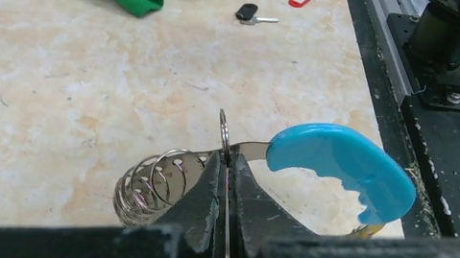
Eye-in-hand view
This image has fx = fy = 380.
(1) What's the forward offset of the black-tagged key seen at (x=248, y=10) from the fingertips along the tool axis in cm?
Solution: 35.8 centimetres
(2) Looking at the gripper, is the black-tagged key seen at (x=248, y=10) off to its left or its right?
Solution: right
